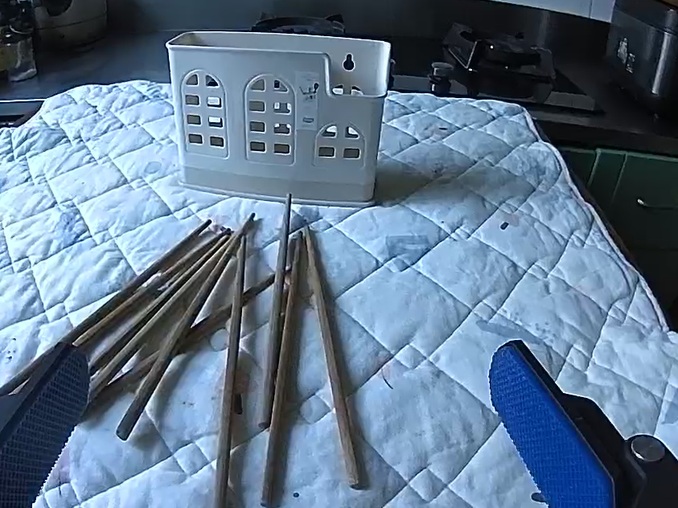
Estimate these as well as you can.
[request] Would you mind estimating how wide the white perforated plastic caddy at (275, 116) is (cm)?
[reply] About 18.6 cm across.
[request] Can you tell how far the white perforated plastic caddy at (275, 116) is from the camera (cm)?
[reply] It's roughly 42.4 cm from the lens.
